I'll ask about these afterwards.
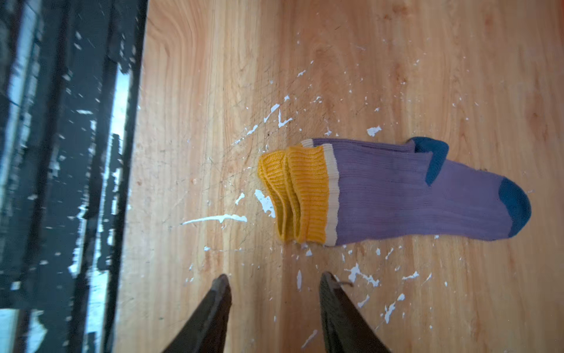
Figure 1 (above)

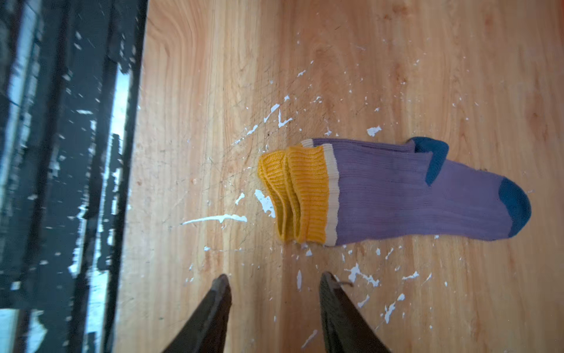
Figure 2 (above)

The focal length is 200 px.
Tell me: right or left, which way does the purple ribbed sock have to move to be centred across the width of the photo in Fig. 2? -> left
